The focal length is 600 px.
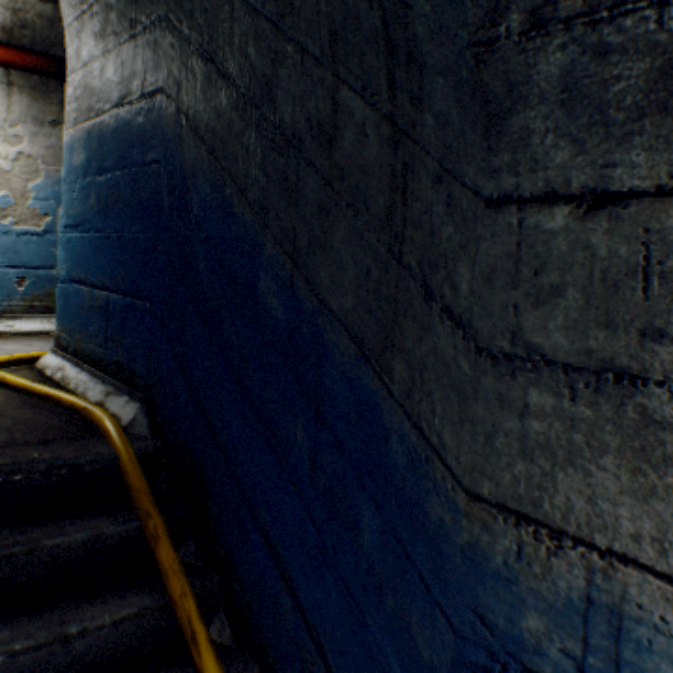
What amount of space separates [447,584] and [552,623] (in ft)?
0.84

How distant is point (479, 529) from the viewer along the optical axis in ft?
4.71

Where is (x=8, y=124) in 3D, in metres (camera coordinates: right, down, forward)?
(-2.99, -1.93, 5.00)

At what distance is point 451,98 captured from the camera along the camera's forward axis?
1.38 metres

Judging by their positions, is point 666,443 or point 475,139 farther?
point 475,139

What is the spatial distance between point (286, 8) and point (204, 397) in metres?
1.44

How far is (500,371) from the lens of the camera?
1.38 meters

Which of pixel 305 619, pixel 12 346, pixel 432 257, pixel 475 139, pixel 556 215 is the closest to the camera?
pixel 556 215

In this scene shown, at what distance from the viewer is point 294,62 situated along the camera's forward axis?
185 cm

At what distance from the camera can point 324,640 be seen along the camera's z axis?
185cm

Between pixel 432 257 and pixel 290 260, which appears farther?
pixel 290 260

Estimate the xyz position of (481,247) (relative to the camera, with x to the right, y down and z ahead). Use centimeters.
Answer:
(32, -21, 139)

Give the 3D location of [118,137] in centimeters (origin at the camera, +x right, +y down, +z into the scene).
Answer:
(-115, -105, 296)

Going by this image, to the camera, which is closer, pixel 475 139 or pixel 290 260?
pixel 475 139

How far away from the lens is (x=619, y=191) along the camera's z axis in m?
1.16

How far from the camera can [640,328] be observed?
116 centimetres

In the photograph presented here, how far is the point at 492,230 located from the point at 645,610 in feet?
2.52

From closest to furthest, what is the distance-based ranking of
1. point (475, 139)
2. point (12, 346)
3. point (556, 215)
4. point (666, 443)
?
point (666, 443) < point (556, 215) < point (475, 139) < point (12, 346)

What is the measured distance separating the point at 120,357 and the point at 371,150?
191 centimetres

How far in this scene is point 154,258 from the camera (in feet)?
8.74

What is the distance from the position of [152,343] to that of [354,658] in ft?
5.10

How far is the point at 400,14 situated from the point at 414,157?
0.34m

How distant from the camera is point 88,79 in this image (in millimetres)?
3293
